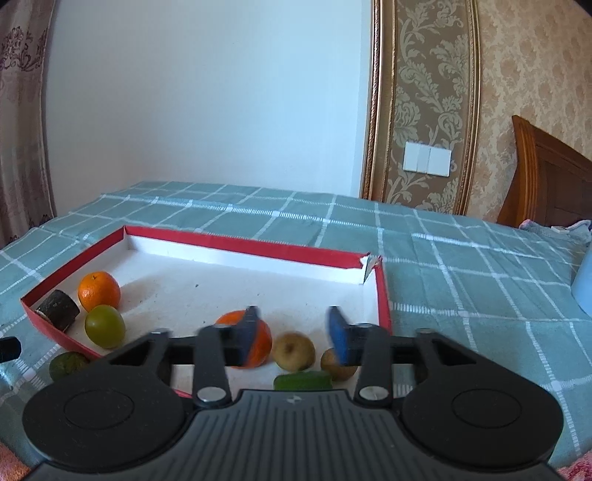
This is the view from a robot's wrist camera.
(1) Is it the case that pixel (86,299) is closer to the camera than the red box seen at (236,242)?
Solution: Yes.
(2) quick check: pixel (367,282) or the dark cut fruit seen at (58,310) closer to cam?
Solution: The dark cut fruit seen at (58,310) is closer to the camera.
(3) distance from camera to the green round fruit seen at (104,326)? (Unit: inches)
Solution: The depth is 6.6 in.
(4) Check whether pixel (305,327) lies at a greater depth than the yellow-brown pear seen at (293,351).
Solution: Yes.
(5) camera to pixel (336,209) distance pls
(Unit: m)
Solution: 0.519 m.
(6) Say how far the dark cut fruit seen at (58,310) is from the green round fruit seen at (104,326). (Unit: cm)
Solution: It's about 5.9 cm.
